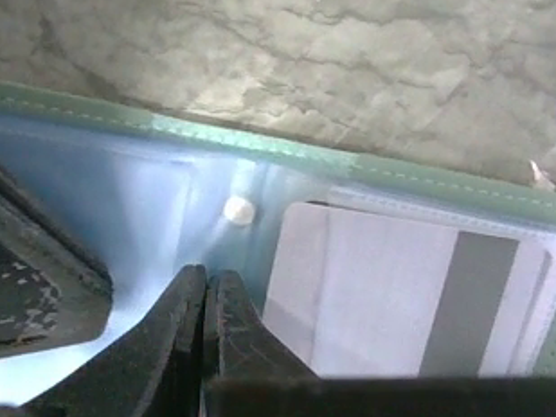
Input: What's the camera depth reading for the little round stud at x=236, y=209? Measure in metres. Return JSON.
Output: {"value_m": 0.149}
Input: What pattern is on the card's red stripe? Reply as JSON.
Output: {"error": "The card's stripe is grey, not red", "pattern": "none visible, it looks plain"}
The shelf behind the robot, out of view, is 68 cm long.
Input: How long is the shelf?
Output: 68 cm
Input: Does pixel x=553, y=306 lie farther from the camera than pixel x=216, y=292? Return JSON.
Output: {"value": true}
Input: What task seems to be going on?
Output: Handling a card and a pouch
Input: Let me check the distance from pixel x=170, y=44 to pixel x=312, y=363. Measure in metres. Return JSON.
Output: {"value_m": 0.075}
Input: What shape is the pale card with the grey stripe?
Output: Rectangle with rounded corners
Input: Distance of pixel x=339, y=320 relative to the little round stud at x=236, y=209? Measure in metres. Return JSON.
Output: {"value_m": 0.033}
